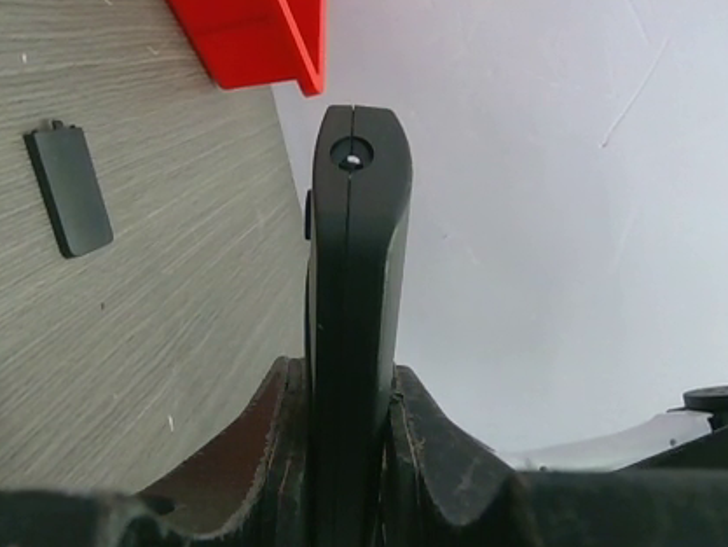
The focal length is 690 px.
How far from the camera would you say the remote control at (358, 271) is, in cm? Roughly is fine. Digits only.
8
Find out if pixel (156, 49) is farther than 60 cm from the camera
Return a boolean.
False
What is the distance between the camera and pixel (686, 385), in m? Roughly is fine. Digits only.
0.76
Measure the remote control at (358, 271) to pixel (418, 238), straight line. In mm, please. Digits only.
669
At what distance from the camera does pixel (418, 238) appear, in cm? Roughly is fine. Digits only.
75
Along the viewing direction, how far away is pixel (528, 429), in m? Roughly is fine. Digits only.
0.81
